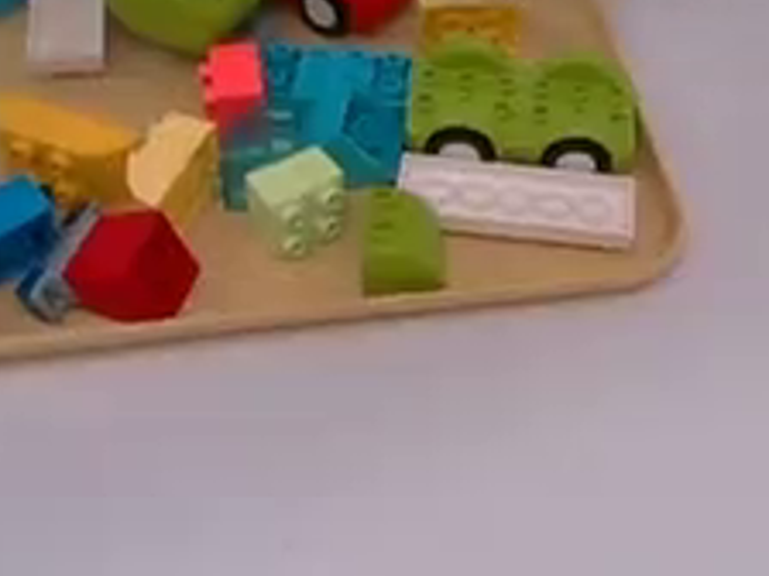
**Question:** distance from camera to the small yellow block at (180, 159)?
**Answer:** The camera is 0.510 metres from the small yellow block at (180, 159).

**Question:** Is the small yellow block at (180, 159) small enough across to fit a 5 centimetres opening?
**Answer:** Yes

